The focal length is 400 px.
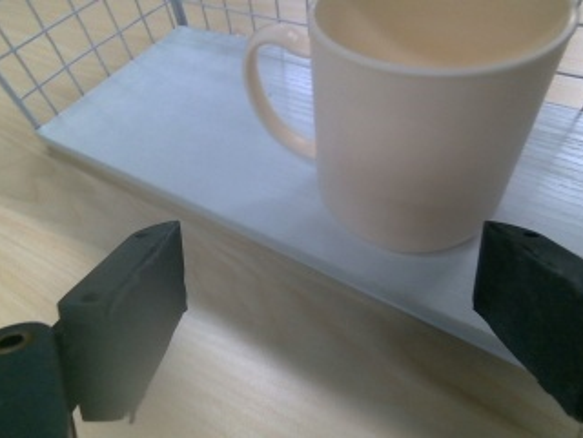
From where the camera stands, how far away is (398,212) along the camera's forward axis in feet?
0.512

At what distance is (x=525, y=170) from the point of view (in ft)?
0.656

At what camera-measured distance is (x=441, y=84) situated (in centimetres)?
11.0

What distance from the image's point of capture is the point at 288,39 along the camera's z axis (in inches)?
5.96

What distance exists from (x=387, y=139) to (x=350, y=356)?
93mm

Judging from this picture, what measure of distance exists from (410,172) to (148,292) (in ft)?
0.319

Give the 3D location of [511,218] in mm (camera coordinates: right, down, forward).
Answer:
(102, 0, 183)

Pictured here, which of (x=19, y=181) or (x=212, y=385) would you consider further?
(x=19, y=181)

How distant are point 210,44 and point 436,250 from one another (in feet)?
0.805

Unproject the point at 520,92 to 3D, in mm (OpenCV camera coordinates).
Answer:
(68, -38, 117)

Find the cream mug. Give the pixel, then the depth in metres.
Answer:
(441,117), 0.119 metres

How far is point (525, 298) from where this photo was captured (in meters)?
0.082

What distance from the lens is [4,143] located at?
0.292 metres

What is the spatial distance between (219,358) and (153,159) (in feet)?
0.412

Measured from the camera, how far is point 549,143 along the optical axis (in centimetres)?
21.0

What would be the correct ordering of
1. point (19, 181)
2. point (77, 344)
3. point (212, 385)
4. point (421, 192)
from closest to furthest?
point (77, 344), point (421, 192), point (212, 385), point (19, 181)

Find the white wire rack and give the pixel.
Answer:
[137,101]

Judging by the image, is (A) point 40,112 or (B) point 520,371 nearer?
(B) point 520,371

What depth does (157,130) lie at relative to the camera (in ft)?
0.832
